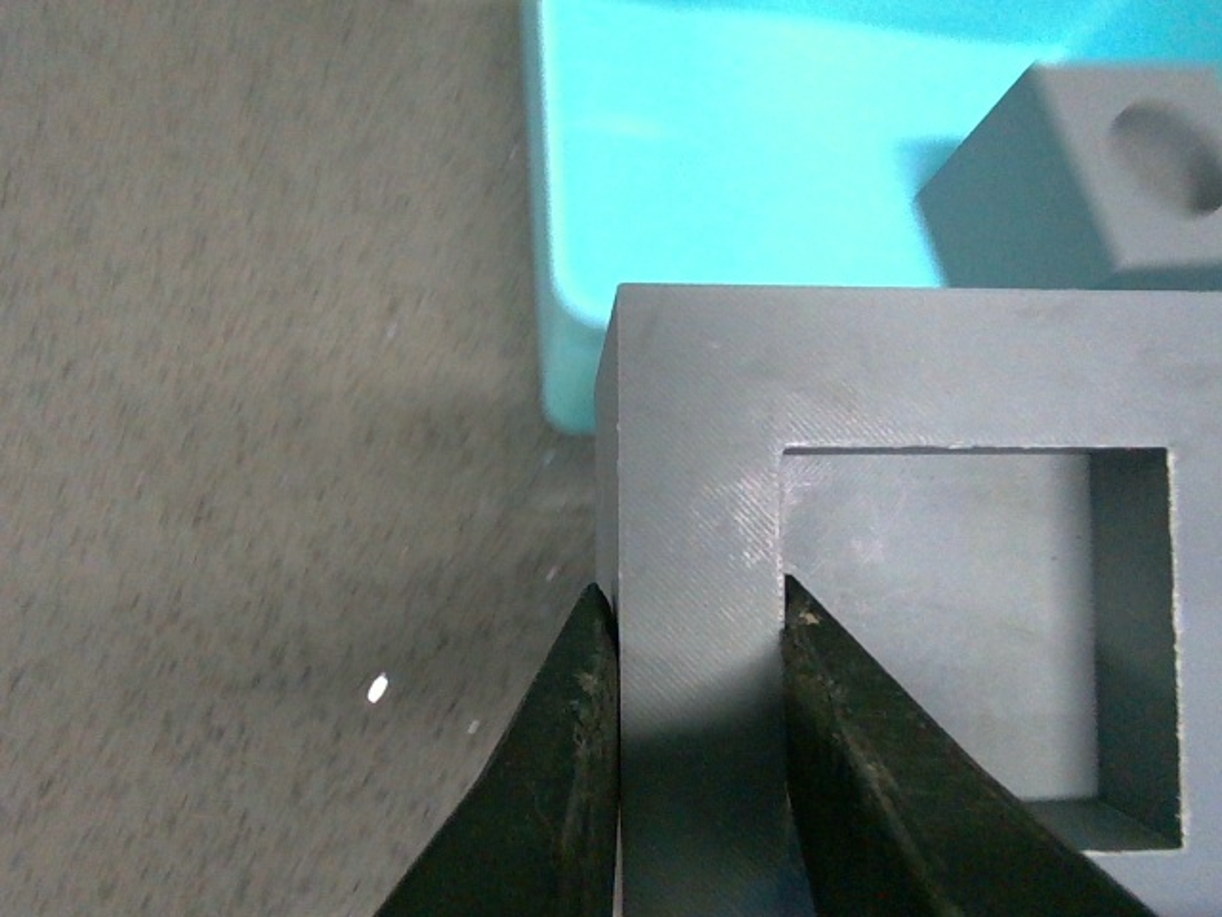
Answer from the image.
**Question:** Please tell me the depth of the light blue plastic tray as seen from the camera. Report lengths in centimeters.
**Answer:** 35.0 centimetres

